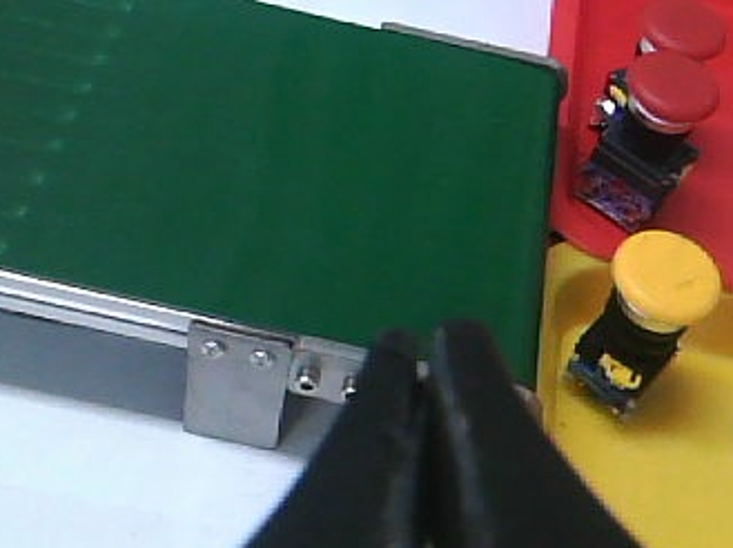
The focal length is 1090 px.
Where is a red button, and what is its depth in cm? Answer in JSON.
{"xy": [680, 23], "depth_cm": 46.6}
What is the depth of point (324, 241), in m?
0.367
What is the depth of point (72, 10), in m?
0.418
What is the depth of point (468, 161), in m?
0.404
